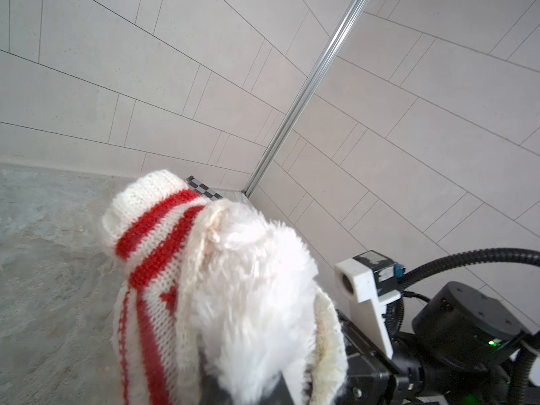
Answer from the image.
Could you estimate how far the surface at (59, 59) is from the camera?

About 0.40 metres

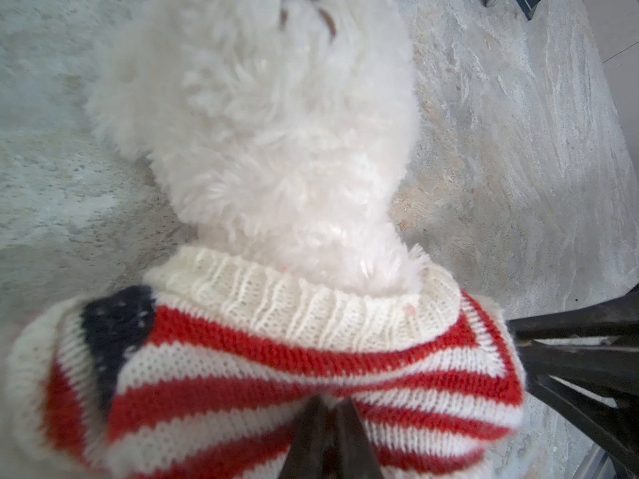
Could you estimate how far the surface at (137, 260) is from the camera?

About 0.12 metres

